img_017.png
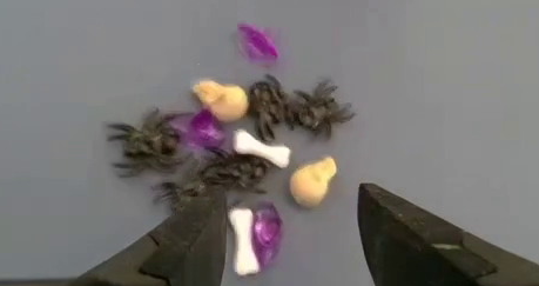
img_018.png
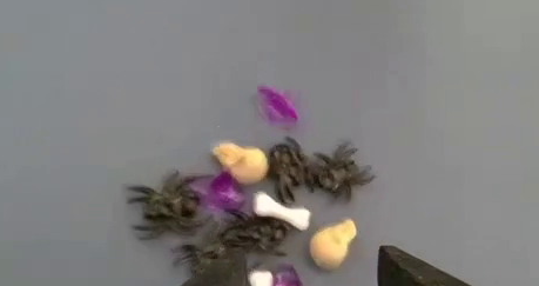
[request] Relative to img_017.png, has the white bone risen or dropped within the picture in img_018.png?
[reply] Dropped.
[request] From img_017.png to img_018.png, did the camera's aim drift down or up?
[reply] Up.
